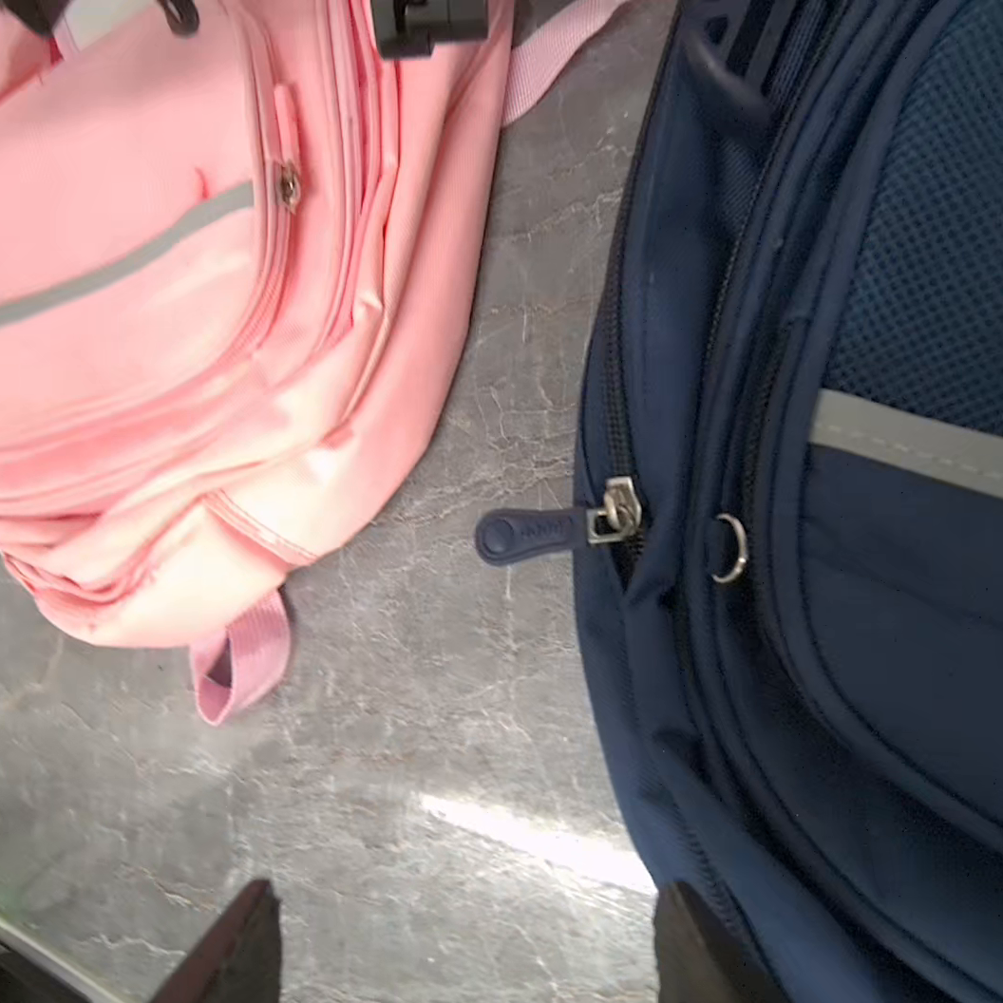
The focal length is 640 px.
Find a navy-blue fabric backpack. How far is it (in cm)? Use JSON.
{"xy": [961, 536], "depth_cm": 13.4}
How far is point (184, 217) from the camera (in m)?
0.213
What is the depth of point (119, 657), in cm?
32.8
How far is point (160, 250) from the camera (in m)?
0.217
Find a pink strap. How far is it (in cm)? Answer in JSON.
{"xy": [239, 658], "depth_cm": 25.9}
